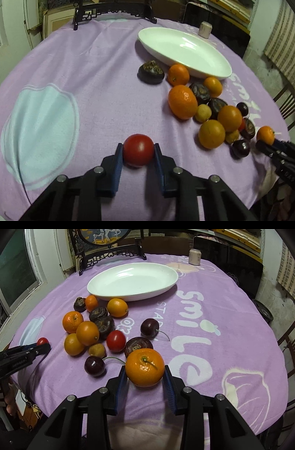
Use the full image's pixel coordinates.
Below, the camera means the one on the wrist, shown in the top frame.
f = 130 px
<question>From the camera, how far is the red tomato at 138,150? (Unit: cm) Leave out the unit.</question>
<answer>10.6</answer>
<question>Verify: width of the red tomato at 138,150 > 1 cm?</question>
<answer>yes</answer>
